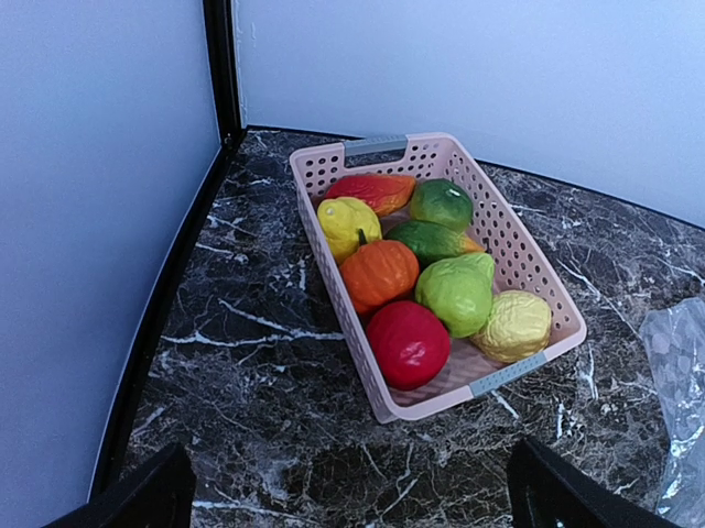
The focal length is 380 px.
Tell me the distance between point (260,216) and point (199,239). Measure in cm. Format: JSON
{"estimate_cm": 7.9}
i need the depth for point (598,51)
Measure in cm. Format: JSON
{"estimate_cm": 38.6}
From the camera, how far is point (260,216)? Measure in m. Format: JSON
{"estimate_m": 0.449}
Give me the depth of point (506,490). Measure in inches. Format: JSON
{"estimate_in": 11.4}
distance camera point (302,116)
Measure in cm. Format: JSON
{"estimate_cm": 56.0}
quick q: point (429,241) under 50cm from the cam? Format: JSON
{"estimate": true}
